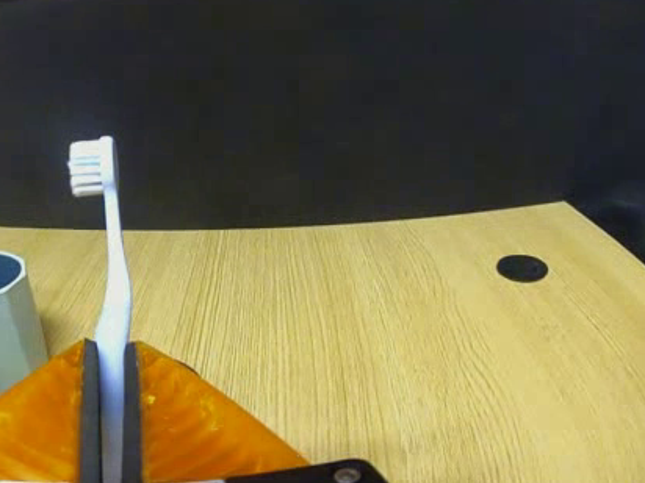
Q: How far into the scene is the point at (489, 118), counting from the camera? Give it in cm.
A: 48.4 cm
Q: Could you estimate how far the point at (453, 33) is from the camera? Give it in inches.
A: 16.8 in
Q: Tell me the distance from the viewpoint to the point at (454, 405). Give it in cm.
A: 30.7 cm
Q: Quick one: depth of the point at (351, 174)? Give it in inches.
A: 20.1 in
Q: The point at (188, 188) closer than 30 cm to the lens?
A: No
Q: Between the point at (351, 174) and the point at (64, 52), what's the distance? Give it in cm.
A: 32.3 cm
